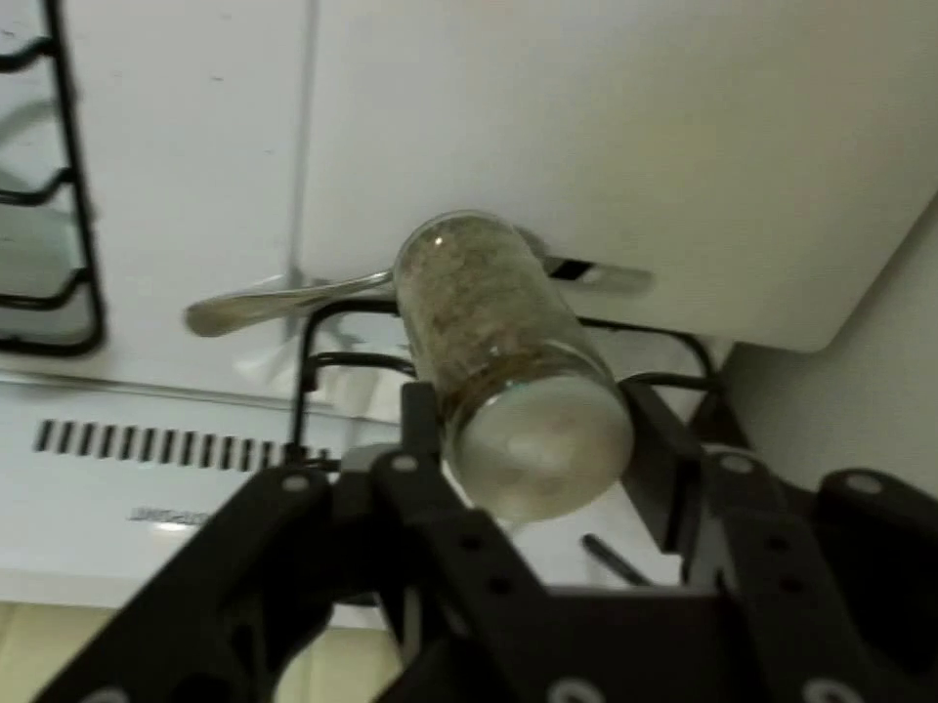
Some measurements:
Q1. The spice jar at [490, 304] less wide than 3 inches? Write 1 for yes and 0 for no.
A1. 1

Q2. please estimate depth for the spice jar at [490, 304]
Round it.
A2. Depth: 0.18 meters.

